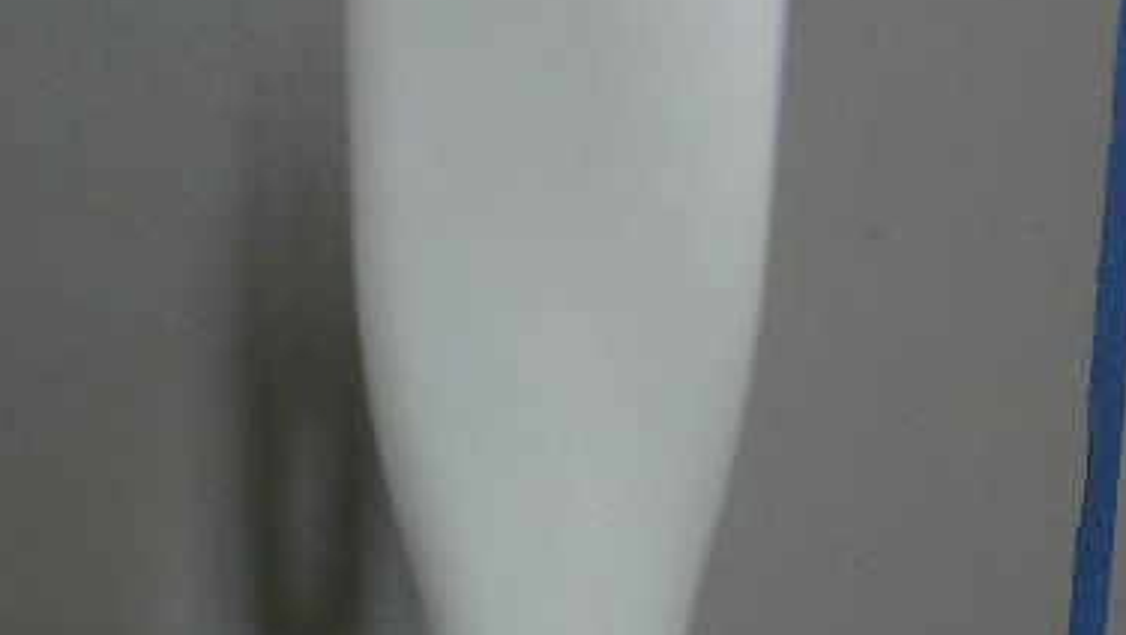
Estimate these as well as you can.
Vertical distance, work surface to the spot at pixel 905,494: 0.0 cm
